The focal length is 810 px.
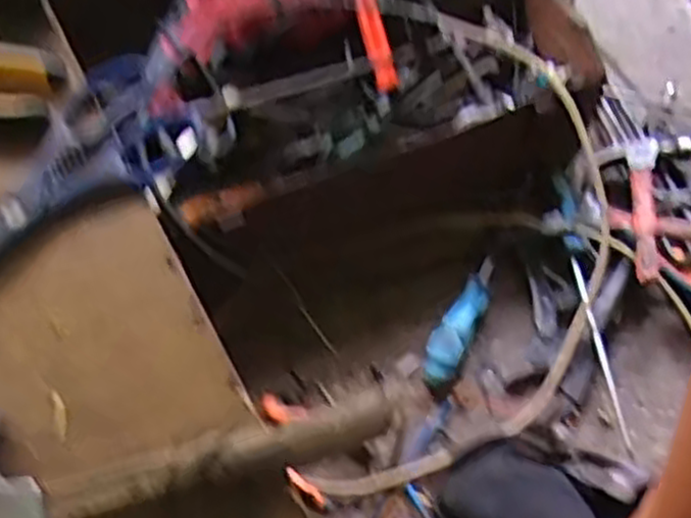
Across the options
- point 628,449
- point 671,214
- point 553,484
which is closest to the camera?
point 553,484

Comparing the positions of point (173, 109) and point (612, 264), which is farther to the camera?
point (612, 264)

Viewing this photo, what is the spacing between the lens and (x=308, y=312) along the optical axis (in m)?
0.76

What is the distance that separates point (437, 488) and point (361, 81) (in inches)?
14.89

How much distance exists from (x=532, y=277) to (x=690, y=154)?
0.702ft

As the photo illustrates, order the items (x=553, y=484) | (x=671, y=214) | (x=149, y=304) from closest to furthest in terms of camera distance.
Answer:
(x=149, y=304) < (x=553, y=484) < (x=671, y=214)

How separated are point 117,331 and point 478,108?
46.2 cm

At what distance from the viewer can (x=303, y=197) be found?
723 millimetres

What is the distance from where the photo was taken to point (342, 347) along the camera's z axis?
30.13 inches

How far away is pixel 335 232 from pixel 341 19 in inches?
8.15

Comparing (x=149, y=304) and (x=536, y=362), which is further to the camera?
(x=536, y=362)

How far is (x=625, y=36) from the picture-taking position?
95.5cm

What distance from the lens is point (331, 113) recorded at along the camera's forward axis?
789mm

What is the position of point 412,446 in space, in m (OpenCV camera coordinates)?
(0.060, 0.168, 0.722)

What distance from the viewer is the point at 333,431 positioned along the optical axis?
376 mm

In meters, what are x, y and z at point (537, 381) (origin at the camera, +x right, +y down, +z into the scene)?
(0.176, 0.113, 0.739)

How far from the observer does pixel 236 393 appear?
0.40 meters

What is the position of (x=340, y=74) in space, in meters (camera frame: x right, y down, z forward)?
(-0.005, -0.174, 0.761)

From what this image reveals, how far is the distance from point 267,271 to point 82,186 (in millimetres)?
286

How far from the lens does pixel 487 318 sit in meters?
0.77

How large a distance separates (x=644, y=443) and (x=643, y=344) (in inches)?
3.96

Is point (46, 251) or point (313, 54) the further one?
point (313, 54)

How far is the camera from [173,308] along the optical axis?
1.386 feet
